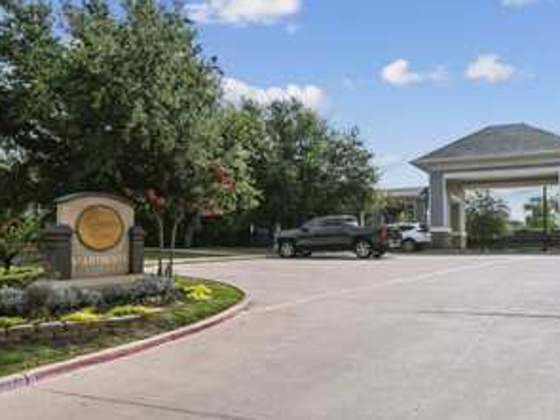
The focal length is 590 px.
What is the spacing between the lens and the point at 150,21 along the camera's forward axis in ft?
40.2

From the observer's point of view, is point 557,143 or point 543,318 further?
point 557,143

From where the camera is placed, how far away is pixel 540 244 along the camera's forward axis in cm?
3826

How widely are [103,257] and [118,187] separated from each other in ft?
6.53

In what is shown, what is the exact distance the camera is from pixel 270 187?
116ft

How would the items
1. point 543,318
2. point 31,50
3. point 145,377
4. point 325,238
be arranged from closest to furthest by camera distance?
point 145,377
point 543,318
point 31,50
point 325,238

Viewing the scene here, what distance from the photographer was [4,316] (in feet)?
28.6

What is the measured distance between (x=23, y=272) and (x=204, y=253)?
14.2 metres

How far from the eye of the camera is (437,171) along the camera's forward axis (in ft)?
111

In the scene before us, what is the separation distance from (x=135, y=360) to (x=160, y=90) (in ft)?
18.7

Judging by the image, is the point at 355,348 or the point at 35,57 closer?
the point at 355,348

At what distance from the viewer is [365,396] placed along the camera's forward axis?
17.0 feet

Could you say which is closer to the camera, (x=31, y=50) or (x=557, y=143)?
(x=31, y=50)

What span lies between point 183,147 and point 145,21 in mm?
2724

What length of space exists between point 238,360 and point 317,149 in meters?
29.4

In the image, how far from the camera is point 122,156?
11752 millimetres

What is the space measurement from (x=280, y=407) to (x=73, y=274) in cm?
603

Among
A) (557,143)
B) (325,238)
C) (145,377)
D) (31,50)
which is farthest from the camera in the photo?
(557,143)

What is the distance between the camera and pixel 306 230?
24400 millimetres

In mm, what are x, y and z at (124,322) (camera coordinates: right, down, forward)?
(-2249, 1635, 8666)

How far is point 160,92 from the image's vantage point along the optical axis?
442 inches

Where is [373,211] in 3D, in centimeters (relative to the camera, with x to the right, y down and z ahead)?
(669, 17, 4228)

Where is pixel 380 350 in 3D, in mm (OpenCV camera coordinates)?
(1194, 1664, 6895)
